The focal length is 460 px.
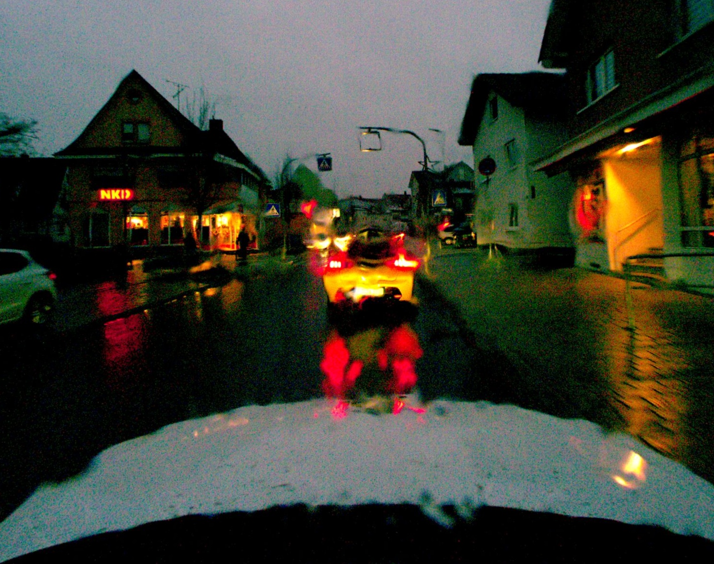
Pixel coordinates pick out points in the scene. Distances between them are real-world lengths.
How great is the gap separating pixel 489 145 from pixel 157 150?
22416 millimetres

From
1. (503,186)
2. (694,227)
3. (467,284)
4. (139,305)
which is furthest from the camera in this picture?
(503,186)

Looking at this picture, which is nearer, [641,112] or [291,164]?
[641,112]

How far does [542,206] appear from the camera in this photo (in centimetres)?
1839

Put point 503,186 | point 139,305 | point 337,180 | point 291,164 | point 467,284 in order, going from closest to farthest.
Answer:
1. point 139,305
2. point 467,284
3. point 503,186
4. point 291,164
5. point 337,180

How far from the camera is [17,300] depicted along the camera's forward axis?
7.73 meters

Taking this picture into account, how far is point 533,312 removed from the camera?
769cm

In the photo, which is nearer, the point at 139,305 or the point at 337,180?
the point at 139,305

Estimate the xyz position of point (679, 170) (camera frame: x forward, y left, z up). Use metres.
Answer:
(8.66, -6.31, 2.14)

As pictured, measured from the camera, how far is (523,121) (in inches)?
716

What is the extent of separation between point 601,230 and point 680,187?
3657mm

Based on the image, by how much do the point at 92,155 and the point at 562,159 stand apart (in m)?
30.4

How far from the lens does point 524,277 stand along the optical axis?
1247 centimetres

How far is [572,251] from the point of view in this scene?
46.7ft

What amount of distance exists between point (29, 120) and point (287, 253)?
18.0 meters

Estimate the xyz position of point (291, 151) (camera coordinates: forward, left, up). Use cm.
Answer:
(2576, 380, 746)

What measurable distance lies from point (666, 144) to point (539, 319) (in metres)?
4.78

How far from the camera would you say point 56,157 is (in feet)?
100.0

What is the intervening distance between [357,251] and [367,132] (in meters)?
12.5

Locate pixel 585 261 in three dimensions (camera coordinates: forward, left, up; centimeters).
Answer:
(1353, -678, 62)

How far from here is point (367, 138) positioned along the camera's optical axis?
64.0 feet

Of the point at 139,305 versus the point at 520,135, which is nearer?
the point at 139,305

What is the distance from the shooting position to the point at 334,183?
163ft
